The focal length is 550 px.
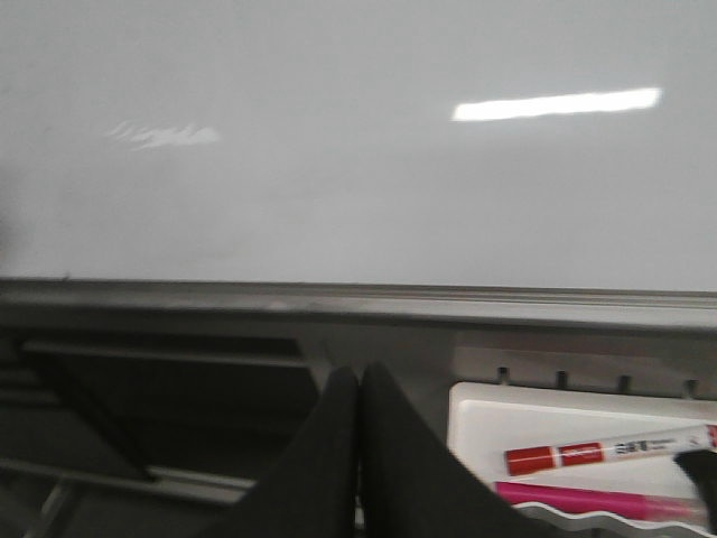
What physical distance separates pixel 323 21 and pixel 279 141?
69 mm

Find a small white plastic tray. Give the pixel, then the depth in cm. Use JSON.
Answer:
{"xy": [493, 420], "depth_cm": 41.3}

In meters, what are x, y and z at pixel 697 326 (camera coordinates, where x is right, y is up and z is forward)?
(0.164, -0.034, 0.271)

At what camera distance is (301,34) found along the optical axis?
0.300 meters

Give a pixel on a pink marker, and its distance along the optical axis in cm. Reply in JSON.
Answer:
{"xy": [595, 501], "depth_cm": 35.8}

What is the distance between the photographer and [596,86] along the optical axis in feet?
0.871

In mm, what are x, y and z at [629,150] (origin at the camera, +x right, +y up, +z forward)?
(129, 52, 268)

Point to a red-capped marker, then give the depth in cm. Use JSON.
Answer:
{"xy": [604, 453], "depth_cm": 37.7}

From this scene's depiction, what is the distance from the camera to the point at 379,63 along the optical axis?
0.291 metres

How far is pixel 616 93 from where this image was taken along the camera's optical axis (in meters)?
0.264

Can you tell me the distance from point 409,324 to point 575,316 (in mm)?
90

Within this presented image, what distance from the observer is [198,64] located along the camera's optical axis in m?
0.321

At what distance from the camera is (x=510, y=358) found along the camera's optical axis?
390 millimetres

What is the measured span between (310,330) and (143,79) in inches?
7.77

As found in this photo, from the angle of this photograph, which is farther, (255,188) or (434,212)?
(255,188)

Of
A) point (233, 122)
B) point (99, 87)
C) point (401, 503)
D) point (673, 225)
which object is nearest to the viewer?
point (401, 503)

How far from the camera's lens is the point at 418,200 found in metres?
0.301

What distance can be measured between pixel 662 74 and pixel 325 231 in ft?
0.612

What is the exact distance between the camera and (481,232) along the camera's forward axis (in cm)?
29.5

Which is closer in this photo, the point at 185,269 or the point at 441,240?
the point at 441,240
